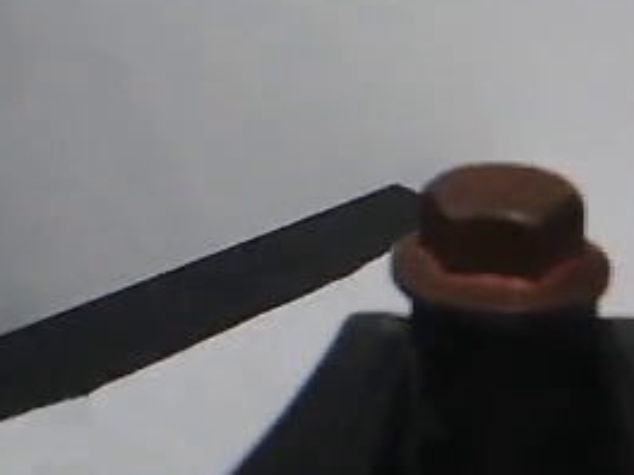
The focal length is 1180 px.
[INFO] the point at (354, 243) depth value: 31.4 inches.
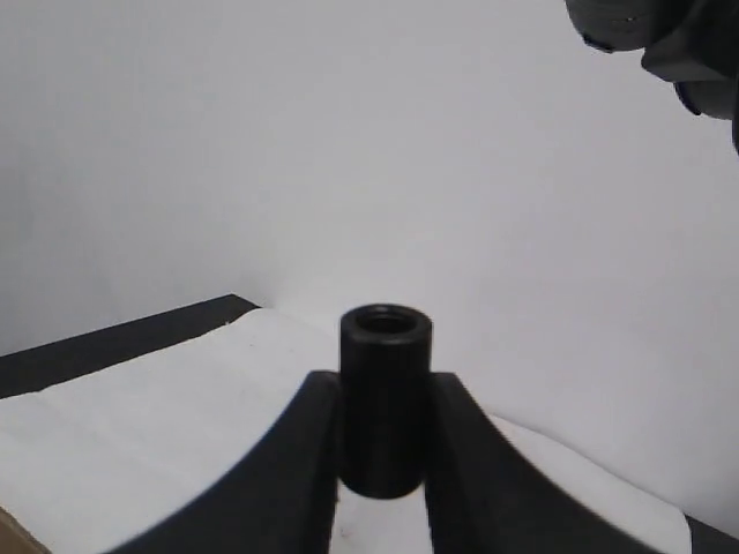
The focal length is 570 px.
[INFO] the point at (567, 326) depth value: 25.9 inches.
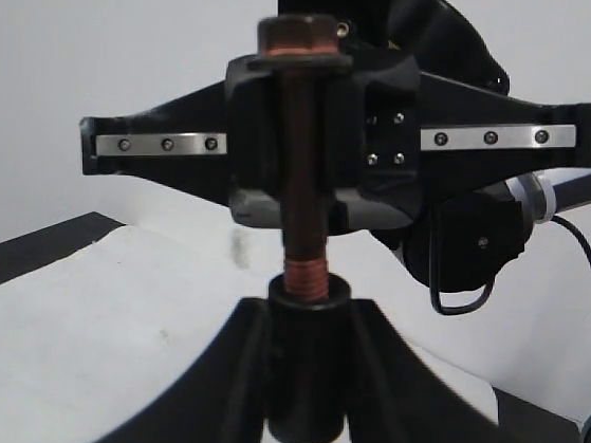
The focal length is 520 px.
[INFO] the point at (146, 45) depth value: 28.3 inches.
